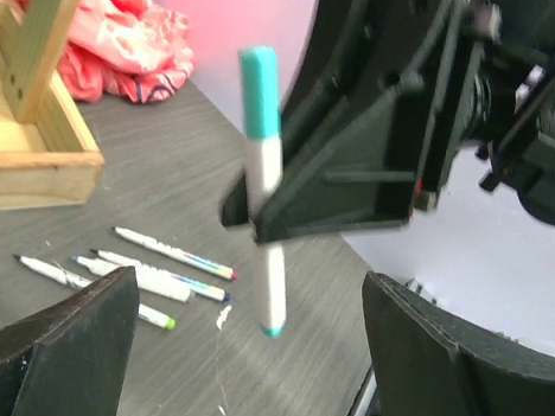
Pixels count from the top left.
Query: So how long's the blue cap at (260,80)? Measure in millimetres. Just the number.
Result: 30
Query: Please work out how wide the blue cap at (260,80) is. Measure in millimetres. Just the number.
Result: 12
